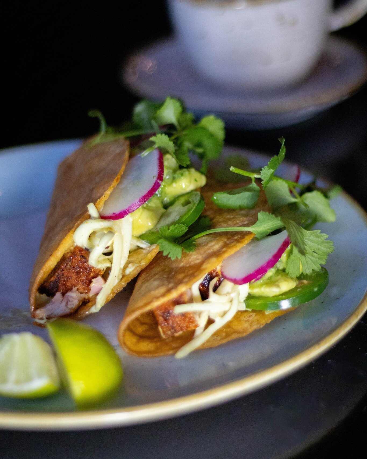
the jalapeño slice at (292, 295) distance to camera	14 inches
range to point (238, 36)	22 inches
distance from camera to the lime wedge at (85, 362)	13 inches
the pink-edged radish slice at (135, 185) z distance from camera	15 inches
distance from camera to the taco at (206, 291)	15 inches
